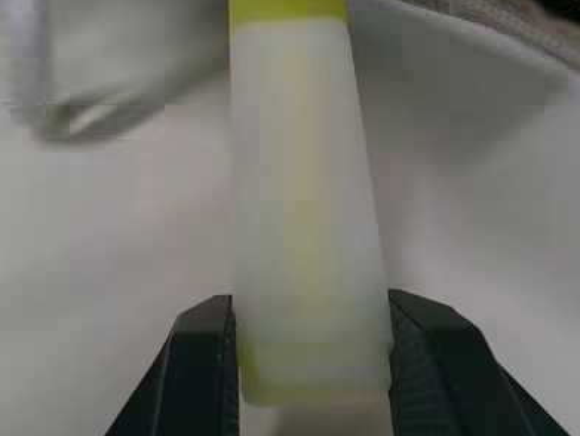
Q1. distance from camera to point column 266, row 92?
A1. That's 10.1 centimetres.

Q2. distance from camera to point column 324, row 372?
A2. Depth: 8.1 centimetres.

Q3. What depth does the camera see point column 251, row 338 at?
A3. Looks like 8.4 centimetres.

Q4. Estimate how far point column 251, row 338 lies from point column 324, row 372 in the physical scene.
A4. Roughly 1.2 centimetres.

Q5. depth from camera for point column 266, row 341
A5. Estimated at 8.3 centimetres.

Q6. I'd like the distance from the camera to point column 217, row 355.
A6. About 7.0 centimetres.

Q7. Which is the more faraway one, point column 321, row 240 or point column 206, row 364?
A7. Point column 321, row 240 is the farther one.

